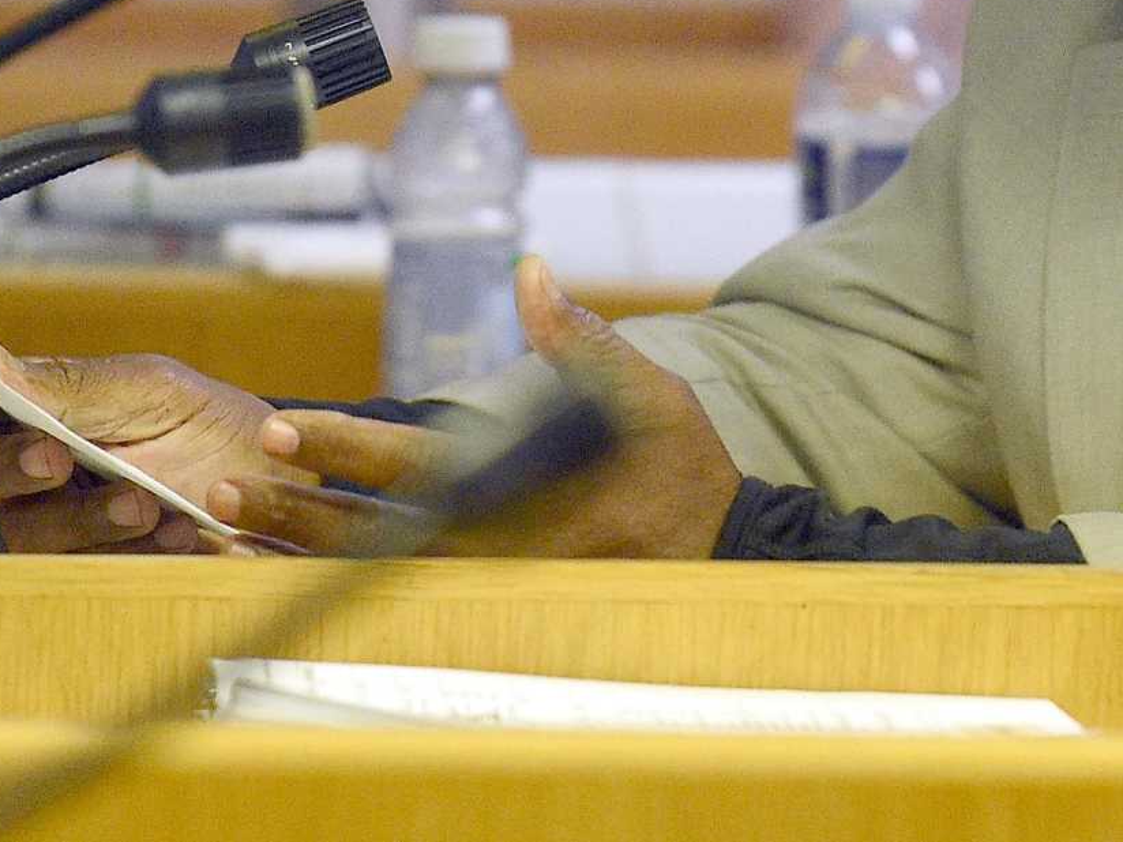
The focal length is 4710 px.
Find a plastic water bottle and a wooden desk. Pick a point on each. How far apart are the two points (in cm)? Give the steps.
Plastic water bottle: at (453, 210), depth ~ 224.9 cm
Wooden desk: at (419, 623), depth ~ 140.3 cm
Offset in the image plane ~ 8.6 cm
Depth offset = 224.9 - 140.3 = 84.6 cm
Straight-line distance = sqrt(offset in the image plane**2 + depth offset**2) = sqrt(8.6**2 + 84.6**2) = 85.0 cm
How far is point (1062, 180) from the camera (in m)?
1.937
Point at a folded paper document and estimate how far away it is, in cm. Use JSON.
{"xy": [589, 700], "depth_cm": 137.3}
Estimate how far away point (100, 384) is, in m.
1.716
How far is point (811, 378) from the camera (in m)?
1.990
